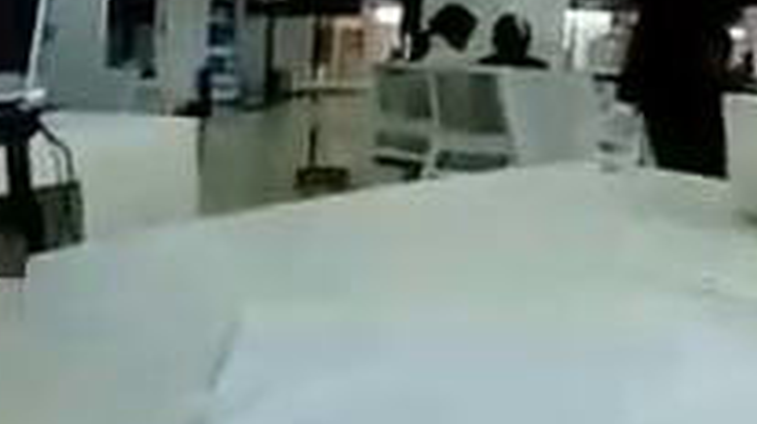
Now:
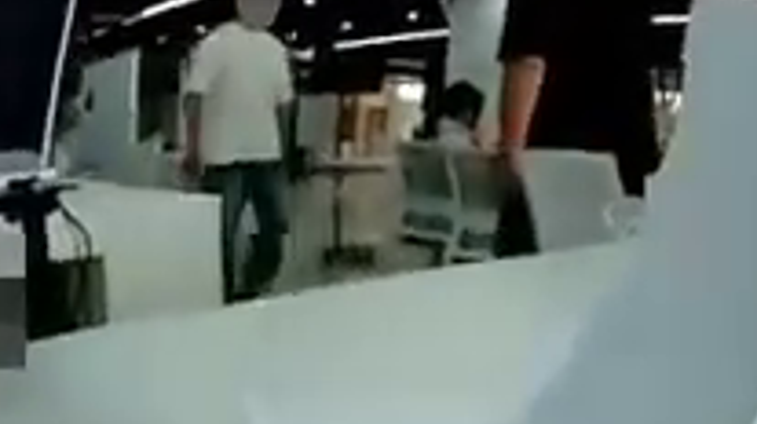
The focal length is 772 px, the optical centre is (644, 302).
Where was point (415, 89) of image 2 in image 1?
[392, 12]
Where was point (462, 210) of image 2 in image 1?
[440, 130]
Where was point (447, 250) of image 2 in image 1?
[424, 168]
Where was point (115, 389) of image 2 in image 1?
[107, 298]
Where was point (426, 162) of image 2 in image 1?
[404, 84]
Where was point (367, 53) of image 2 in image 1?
out of view
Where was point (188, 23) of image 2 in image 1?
out of view
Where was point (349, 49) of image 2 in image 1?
out of view
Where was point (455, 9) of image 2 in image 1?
out of view
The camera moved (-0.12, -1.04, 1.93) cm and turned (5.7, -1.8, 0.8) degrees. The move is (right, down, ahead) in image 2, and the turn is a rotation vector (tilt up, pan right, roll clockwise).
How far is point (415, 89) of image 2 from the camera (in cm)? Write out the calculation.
In image 1: (392, 12)
Lens distortion: too large to triangulate
Depth by eye ≈ 518.6 cm
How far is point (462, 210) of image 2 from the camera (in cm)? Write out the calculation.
In image 1: (440, 130)
Lens distortion: too large to triangulate
Depth by eye ≈ 347.2 cm
